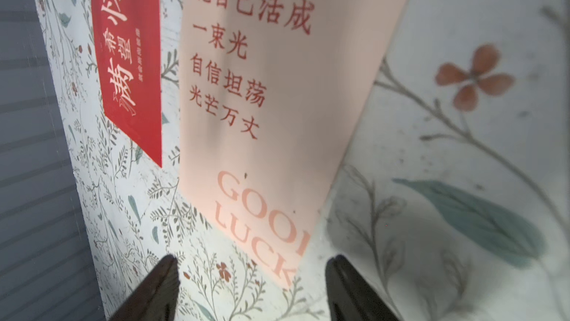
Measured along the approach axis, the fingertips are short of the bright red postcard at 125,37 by 11.2 cm.
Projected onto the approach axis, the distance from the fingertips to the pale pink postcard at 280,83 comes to 3.2 cm.
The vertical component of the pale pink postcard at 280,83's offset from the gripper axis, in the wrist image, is 5.9 cm up.
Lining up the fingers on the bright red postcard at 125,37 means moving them 8.9 cm left and 6.4 cm up.
